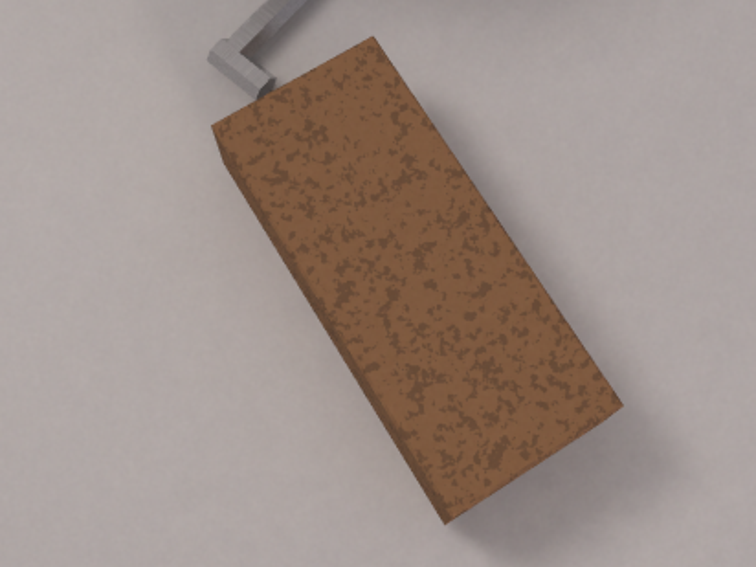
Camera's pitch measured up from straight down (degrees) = 14 degrees
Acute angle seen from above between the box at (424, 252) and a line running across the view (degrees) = 58 degrees
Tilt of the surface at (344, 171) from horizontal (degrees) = 0 degrees
